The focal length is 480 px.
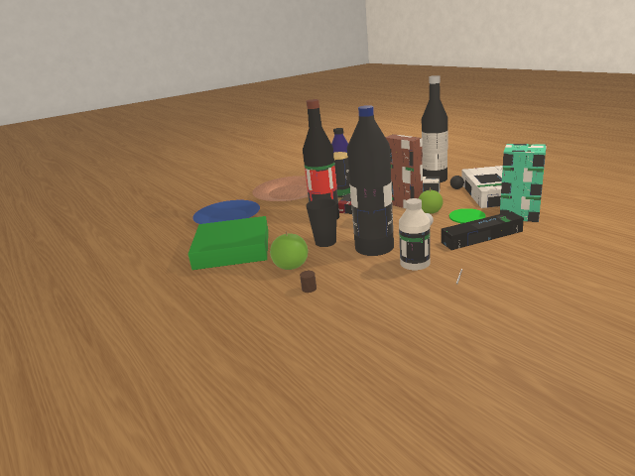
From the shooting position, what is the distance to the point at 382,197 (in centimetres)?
98.6

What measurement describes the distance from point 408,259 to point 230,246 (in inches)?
15.25

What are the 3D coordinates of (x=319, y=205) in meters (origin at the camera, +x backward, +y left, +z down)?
(-1.120, -0.007, -0.075)

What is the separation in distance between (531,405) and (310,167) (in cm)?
74.7

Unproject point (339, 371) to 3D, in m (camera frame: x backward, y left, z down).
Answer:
(-0.719, -0.034, 0.200)

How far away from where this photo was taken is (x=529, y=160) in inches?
41.30

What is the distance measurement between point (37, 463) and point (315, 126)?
2.722ft

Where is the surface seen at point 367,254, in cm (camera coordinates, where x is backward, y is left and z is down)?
(-104.2, -11.0, 3.5)

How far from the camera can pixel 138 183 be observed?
1710 millimetres

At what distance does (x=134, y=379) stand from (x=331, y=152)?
67.2cm

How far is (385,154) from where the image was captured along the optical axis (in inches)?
37.62

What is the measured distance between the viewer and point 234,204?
1.388m

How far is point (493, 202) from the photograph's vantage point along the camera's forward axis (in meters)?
1.203

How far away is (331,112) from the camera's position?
2.562 metres

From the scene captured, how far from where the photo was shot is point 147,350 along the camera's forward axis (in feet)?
2.706

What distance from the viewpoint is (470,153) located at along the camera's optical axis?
165.3cm

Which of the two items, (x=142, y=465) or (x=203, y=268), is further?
(x=203, y=268)

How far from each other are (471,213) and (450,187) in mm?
207

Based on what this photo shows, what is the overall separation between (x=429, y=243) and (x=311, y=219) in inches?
10.89
